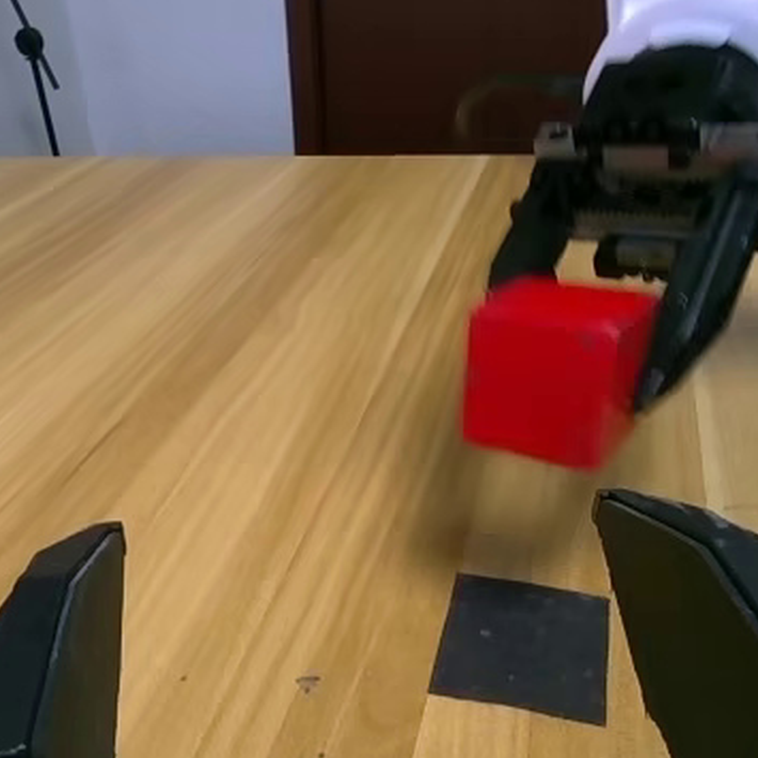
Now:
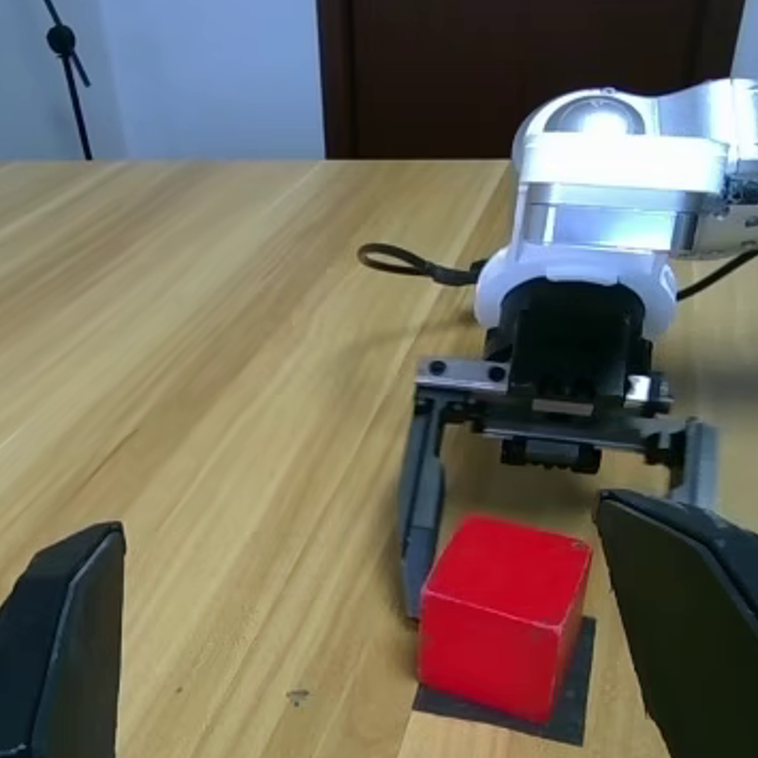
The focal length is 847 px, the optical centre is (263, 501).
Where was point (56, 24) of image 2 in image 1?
[24, 26]
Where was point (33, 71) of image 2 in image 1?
[0, 73]
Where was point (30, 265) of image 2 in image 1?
[7, 258]
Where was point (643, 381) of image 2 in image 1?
moved
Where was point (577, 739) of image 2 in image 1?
[600, 719]
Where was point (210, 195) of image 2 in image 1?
[188, 189]
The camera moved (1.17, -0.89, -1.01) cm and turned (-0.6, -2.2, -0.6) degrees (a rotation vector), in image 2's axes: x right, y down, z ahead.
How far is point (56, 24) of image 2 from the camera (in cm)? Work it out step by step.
In image 1: (24, 26)
Lens distortion: small
Corrected for the turn = (24, 26) rotated by (0.6, 2.2, 0.6) degrees = (62, 17)
Disparity in y = 17 - 24 = -7 px, too small to triangulate
Depth by eye ≈ 171.8 cm
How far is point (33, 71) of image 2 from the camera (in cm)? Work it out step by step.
In image 1: (0, 73)
Lens distortion: small
Corrected for the turn = (0, 73) rotated by (0.6, 2.2, 0.6) degrees = (38, 64)
Disparity in y = 64 - 71 = -7 px, too small to triangulate
Depth by eye ≈ 170.5 cm
